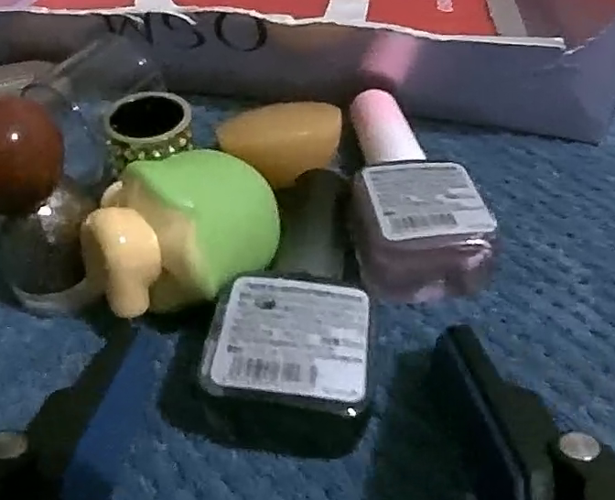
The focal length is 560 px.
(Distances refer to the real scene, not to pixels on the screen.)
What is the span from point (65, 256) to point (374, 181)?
0.08 meters

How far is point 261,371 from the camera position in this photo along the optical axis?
104 millimetres

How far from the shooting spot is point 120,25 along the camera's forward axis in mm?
175

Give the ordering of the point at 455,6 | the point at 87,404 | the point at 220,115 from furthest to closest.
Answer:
the point at 455,6 → the point at 220,115 → the point at 87,404

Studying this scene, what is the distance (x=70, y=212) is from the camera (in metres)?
0.12

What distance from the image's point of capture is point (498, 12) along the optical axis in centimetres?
26.9

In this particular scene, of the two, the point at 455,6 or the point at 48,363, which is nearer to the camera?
the point at 48,363

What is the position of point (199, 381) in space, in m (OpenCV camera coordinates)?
(-0.020, 0.025, 0.103)

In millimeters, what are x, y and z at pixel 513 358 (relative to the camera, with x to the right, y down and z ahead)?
(50, 27, 128)

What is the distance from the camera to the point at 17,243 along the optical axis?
4.84 inches

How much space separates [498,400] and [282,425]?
41mm

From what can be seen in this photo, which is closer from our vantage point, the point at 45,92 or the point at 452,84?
the point at 45,92

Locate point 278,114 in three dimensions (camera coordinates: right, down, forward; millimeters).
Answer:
(-9, -41, 168)

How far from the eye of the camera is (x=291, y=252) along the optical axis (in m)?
0.13

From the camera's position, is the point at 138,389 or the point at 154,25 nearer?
the point at 138,389

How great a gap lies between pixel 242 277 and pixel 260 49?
0.304 feet

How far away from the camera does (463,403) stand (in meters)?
0.10

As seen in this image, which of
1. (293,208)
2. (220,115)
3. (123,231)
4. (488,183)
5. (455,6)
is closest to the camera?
(123,231)

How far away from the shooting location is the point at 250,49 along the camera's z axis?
178 millimetres

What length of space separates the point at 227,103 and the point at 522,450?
0.16 meters

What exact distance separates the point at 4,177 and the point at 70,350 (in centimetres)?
4.6

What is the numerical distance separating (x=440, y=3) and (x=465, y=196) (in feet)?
0.58

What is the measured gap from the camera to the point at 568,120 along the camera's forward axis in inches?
7.14
